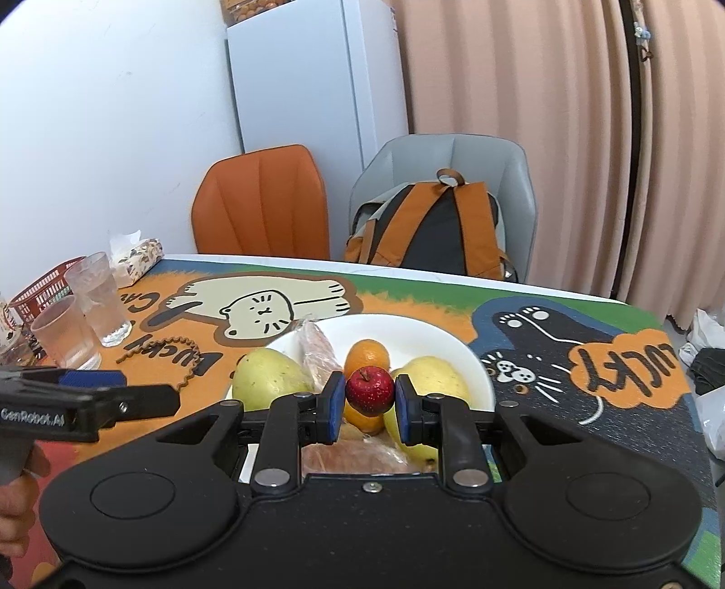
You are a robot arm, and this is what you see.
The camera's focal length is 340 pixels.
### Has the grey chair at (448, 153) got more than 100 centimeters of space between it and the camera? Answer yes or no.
no

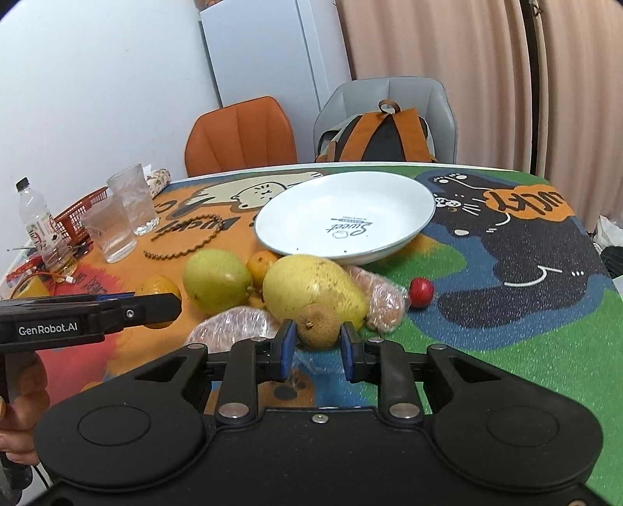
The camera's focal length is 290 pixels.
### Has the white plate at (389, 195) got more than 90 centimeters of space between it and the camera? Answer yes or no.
no

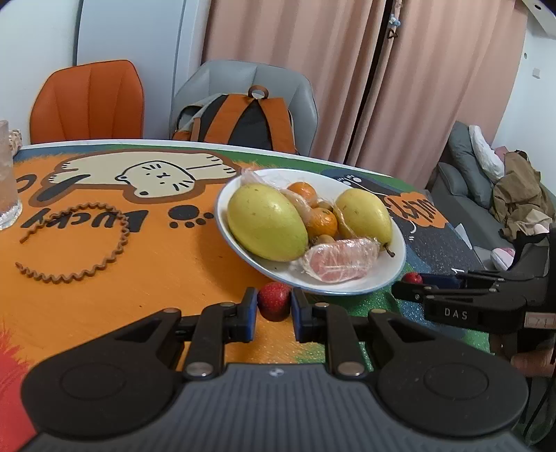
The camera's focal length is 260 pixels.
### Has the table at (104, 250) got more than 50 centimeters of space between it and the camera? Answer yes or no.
no

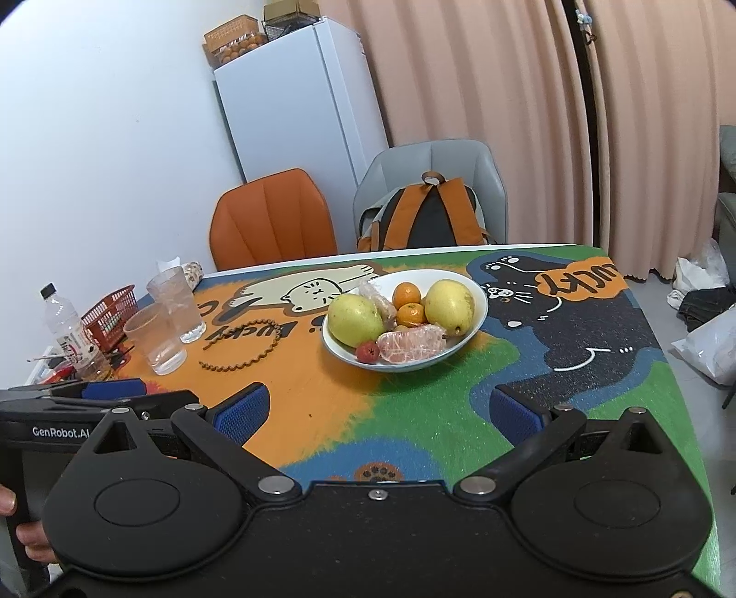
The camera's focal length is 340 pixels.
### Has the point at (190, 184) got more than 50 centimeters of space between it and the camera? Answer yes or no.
yes

